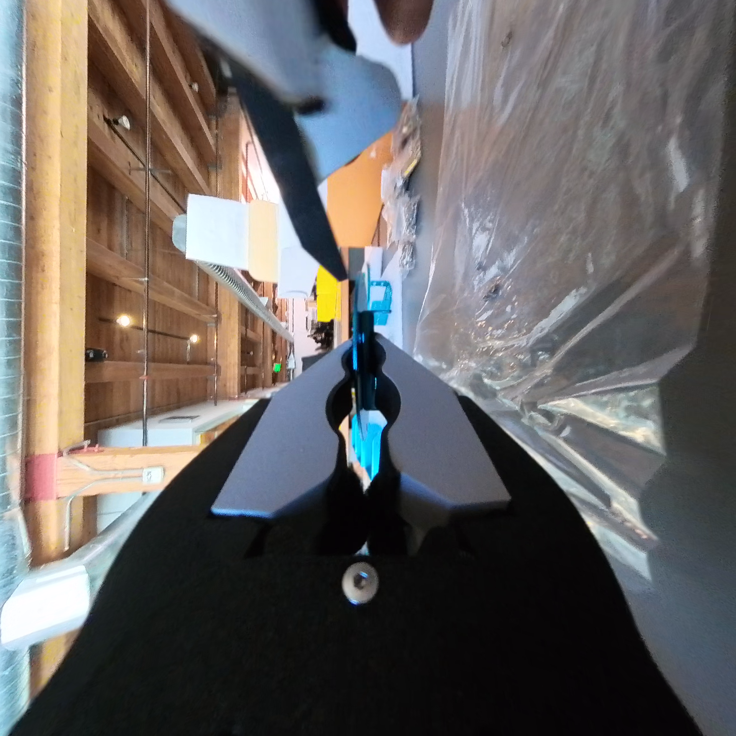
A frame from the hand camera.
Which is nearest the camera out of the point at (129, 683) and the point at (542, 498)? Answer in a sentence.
That's the point at (129, 683).
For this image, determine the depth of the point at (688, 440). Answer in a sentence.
The point at (688, 440) sits about 0.08 metres away.
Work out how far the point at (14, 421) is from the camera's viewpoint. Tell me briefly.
Close to 1.97 metres.
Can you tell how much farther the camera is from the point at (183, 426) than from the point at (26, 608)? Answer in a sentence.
The point at (183, 426) is 2.00 metres farther back.
